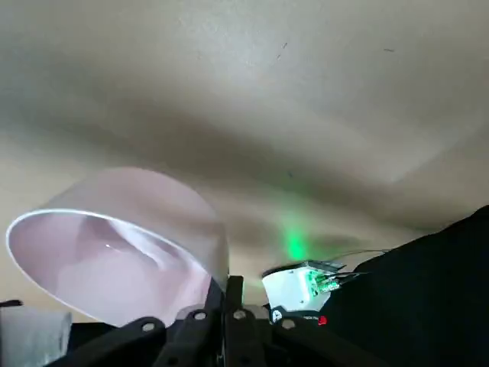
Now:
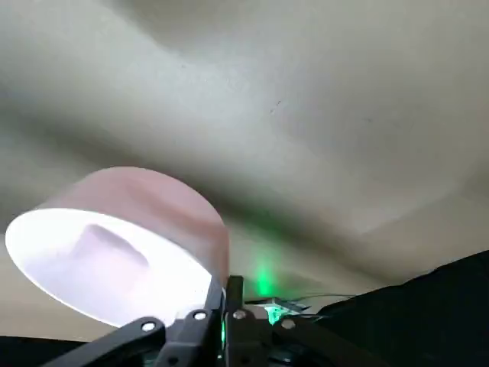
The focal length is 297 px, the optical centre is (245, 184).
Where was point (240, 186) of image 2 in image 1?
[256, 148]
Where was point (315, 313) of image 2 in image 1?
[352, 270]
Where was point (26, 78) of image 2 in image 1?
[15, 61]
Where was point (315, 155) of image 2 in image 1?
[332, 101]
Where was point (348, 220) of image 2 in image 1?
[376, 170]
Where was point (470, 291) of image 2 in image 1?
out of view
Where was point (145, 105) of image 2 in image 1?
[142, 73]
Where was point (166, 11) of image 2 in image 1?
out of view
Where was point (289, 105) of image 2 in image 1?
[296, 47]
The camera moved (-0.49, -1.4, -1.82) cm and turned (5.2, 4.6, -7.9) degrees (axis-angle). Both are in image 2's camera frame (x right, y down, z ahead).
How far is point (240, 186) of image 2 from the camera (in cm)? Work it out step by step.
In image 1: (256, 148)
Lens distortion: small
Without the rotation = (256, 148) rotated by (-5.2, -4.6, 7.9) degrees = (235, 175)
Parallax in y = 175 − 186 = -11 px
Pixels from centre = 175 − 184 = -9 px
Depth = (focal length × move down − pixels from centre × move ahead) ÷ parallax = (297 × (-1.4) − (-9) × (-1.82)) ÷ (-11) = (-415.8 − 16.38) ÷ (-11) = -432.18 ÷ (-11) = 39.3 cm
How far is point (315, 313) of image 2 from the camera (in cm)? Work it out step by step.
In image 1: (352, 270)
Lens distortion: small
Without the rotation = (352, 270) rotated by (-5.2, -4.6, 7.9) degrees = (314, 310)
Parallax in y = 310 − 313 = -3 px, too small to triangulate
Depth ≈ 88.4 cm
